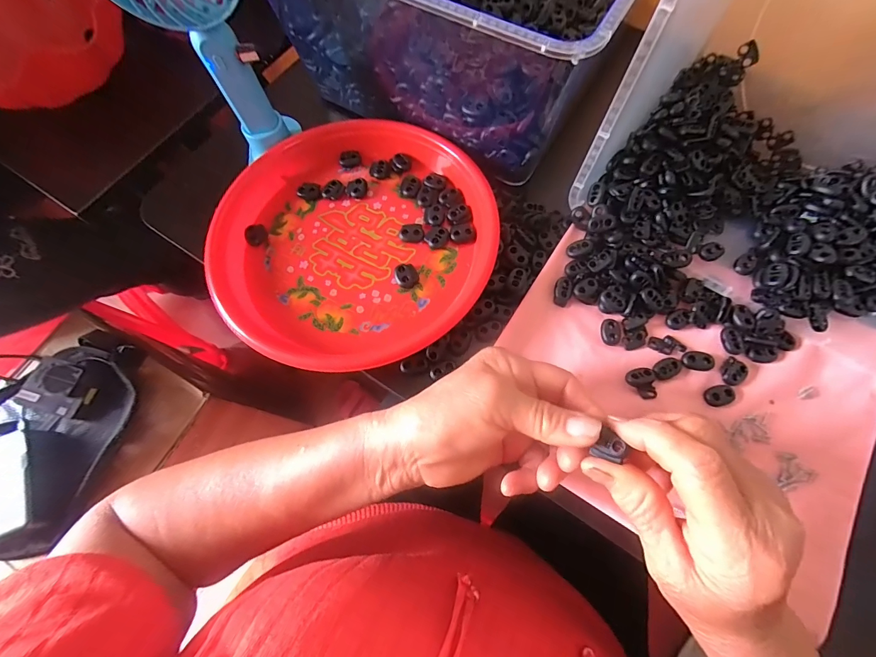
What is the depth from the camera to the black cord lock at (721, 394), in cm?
28.2
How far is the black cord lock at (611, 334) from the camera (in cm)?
30.3
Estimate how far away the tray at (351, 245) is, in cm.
32.1
